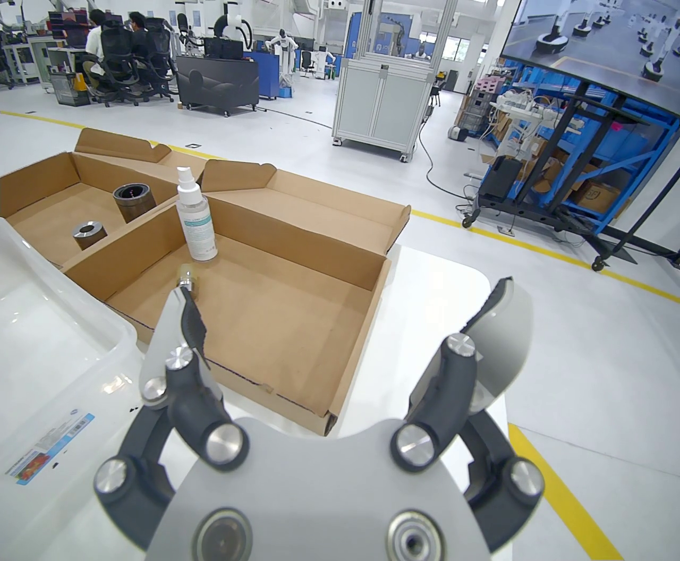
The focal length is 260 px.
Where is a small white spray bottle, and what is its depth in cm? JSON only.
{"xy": [192, 205], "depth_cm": 32.5}
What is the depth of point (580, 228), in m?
1.668
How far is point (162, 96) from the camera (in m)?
3.942
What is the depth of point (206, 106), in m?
3.507
